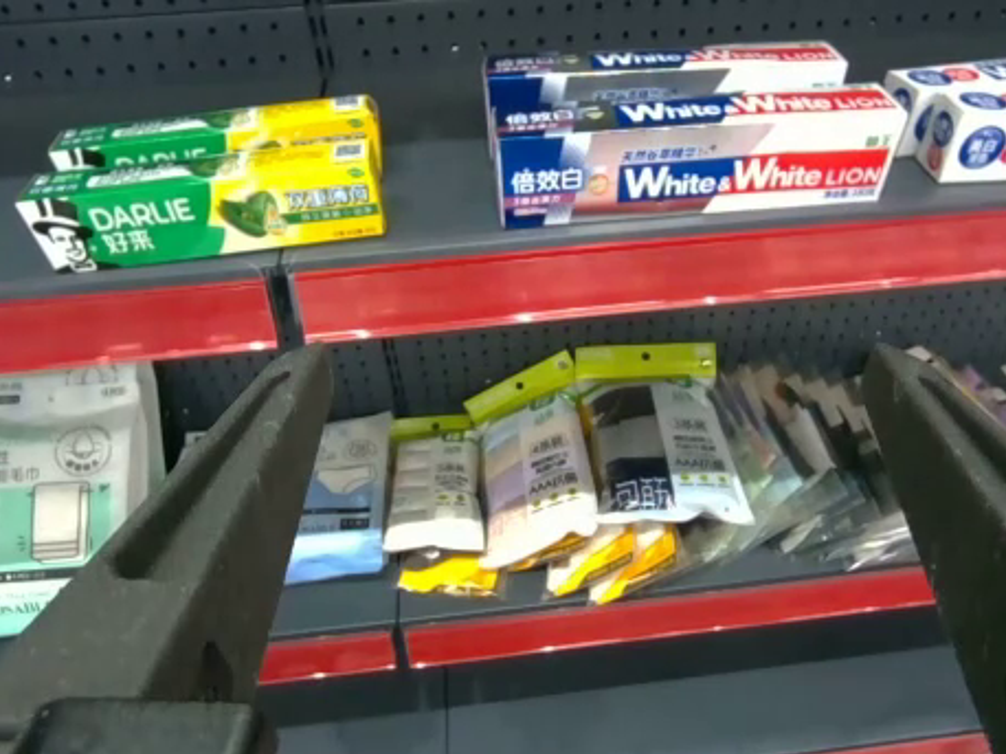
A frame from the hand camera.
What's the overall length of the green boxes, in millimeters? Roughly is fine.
around 186 millimetres

